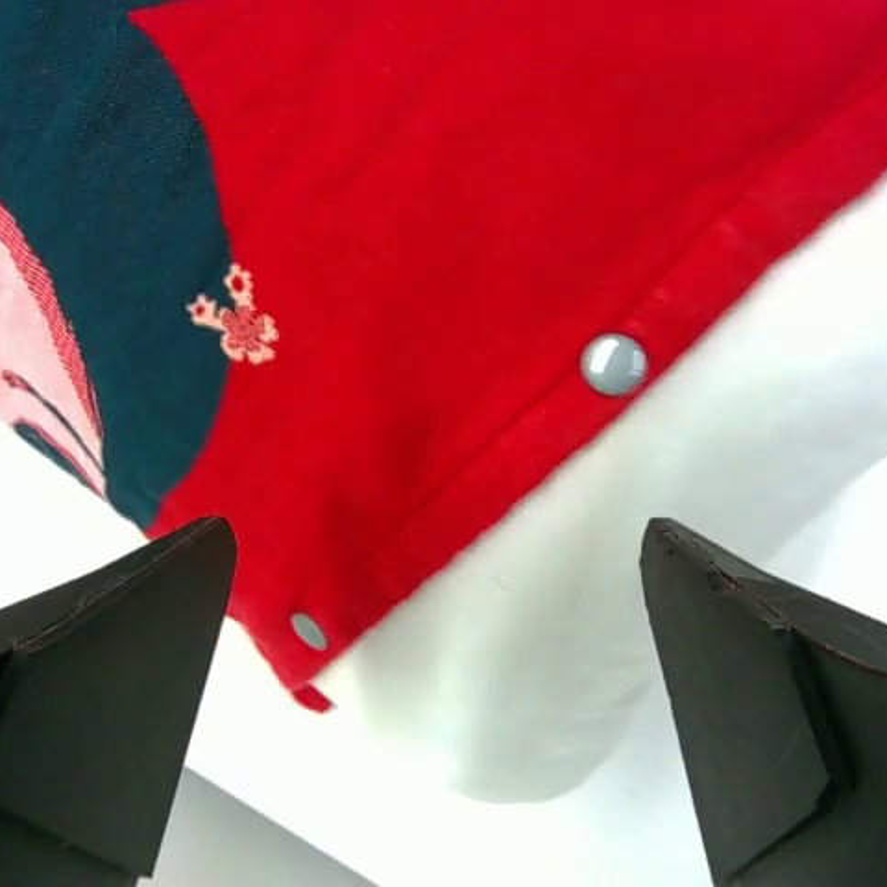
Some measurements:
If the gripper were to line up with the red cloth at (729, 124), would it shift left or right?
Right
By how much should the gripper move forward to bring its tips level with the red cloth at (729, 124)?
65 mm
